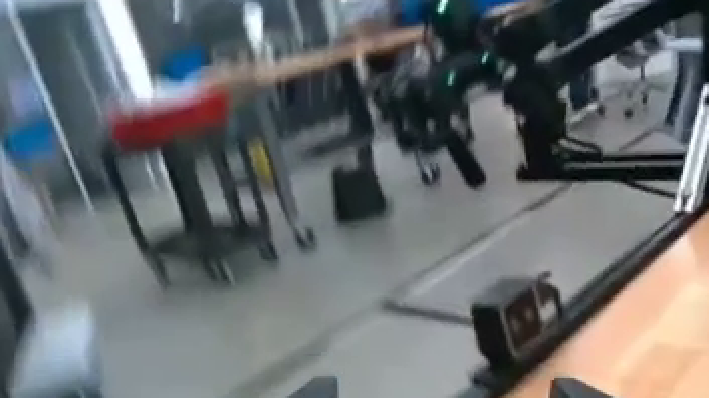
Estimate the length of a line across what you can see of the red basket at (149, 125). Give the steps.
Physical size ≈ 60.0 cm
Edges: (113, 137), (229, 101)
Size in pixels = √((229 − 113)² + (137 − 101)²) = 121 px
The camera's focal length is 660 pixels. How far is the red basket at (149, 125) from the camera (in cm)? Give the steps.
Distance = focal length × physical size / size in pixels = 660 × 60.0 / 121 = 327.3 cm
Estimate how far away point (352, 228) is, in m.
4.06
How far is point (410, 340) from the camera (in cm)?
244.6
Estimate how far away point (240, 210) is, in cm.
373.6
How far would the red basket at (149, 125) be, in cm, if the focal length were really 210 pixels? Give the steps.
Distance = focal length × physical size / size in pixels = 210 × 60.0 / 121 = 104.1 cm
